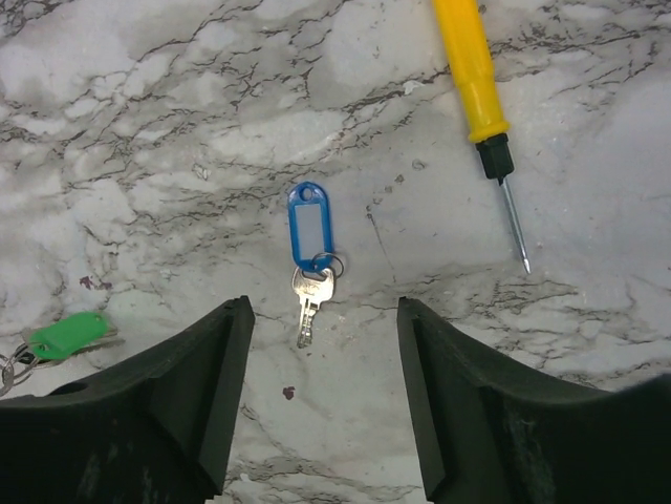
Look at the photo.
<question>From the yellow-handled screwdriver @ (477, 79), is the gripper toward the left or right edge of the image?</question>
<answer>left</answer>
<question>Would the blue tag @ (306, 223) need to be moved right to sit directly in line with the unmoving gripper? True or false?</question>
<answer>True</answer>
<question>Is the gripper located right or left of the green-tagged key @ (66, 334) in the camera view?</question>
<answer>right</answer>
